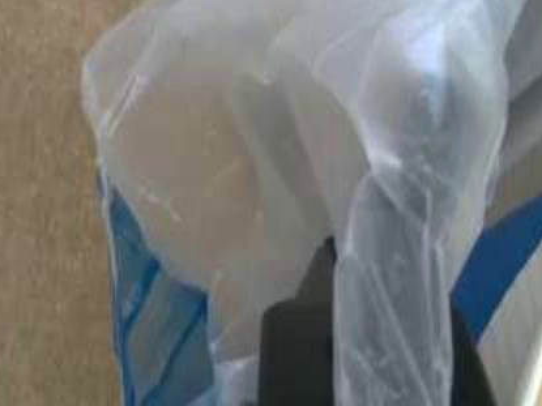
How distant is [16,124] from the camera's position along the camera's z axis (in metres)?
0.481

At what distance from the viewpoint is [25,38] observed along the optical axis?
509 millimetres

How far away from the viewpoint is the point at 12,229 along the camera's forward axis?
1.483ft

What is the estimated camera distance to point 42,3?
525 millimetres

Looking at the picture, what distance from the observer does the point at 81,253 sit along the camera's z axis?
466 millimetres

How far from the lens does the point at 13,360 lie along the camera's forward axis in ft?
1.378

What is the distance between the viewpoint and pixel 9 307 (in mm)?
432

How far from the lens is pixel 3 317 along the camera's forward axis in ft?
1.404
